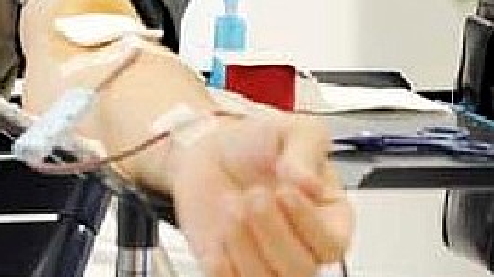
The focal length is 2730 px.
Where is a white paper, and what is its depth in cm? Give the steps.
Location: (360, 98)
Opposite edges: (297, 96), (448, 108)
Span in the image = √((448 − 297)² + (108 − 96)²) = 151 px
Actual span ≈ 17.0 cm
Distance = focal length × actual span ÷ span in the image = 2730 × 17.0 ÷ 151 = 307.4 cm
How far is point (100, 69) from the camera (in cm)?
216.3
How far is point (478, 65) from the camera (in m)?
3.07
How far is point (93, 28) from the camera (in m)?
2.21
